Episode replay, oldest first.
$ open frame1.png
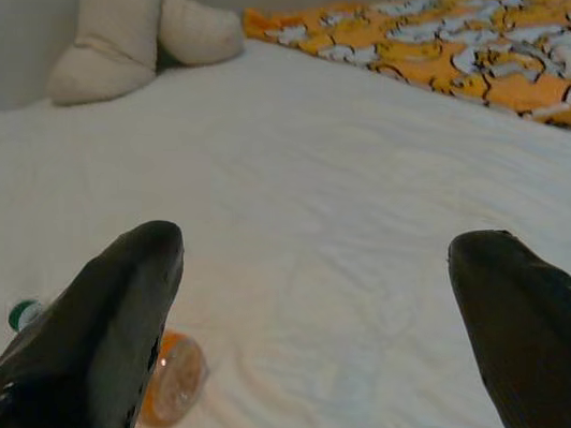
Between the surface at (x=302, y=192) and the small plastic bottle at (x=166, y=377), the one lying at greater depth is the surface at (x=302, y=192).
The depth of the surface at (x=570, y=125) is 57 cm.
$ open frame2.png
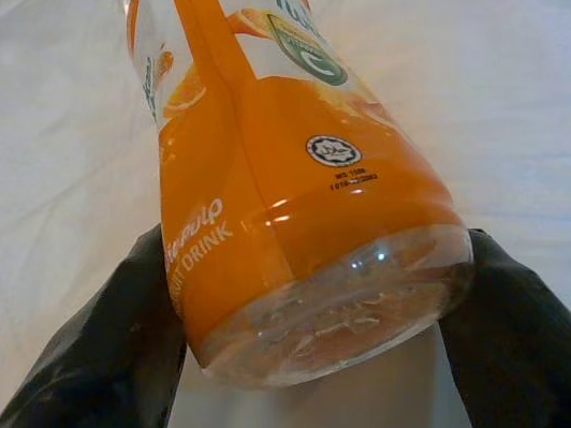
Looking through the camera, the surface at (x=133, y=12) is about 11 cm away.
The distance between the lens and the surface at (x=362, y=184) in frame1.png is 53 cm.
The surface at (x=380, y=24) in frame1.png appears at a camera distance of 111 cm.
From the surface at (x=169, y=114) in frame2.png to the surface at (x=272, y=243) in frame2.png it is 4 cm.
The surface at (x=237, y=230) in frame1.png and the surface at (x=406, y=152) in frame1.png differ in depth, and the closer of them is the surface at (x=237, y=230) in frame1.png.
